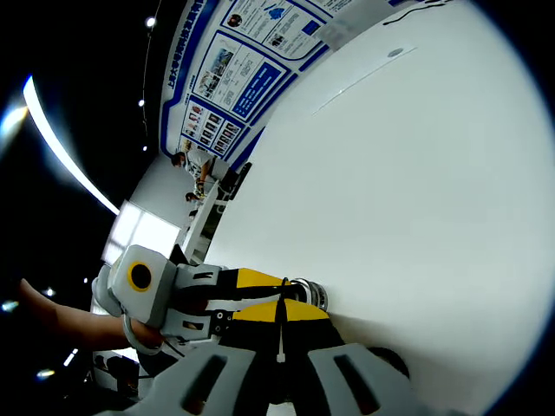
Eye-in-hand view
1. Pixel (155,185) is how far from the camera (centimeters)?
Its depth is about 394.0 centimeters.
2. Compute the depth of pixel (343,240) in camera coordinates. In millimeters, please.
I'd say 151 millimeters.
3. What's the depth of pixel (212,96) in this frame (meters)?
I'd estimate 2.233 meters.
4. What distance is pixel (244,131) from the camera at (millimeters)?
Approximately 2842 millimeters.
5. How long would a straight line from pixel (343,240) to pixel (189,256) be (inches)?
About 76.3 inches apart.
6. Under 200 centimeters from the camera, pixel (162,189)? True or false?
false
